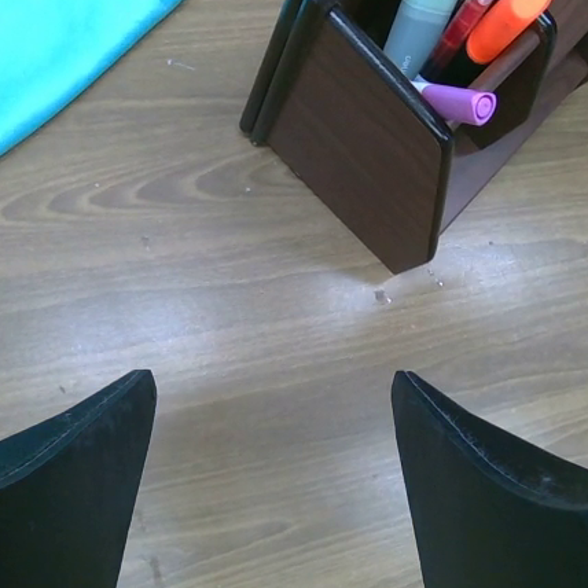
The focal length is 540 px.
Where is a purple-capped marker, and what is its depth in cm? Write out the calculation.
Location: (458, 102)
Endpoints: (423, 98), (494, 110)
Size in the image = √((494 - 423)² + (110 - 98)²) = 72 px
True size ≈ 3.0 cm
Depth = focal length · true size / size in the image = 540 · 3.0 / 72 = 22.5 cm
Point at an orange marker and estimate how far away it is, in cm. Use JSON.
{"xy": [507, 15], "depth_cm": 21.1}
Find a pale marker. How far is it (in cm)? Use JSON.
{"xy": [422, 21], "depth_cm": 23.6}
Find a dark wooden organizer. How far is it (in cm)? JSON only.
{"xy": [360, 132], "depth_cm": 25.4}
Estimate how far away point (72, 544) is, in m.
0.096
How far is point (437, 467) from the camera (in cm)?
10.7
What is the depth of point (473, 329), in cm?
35.7
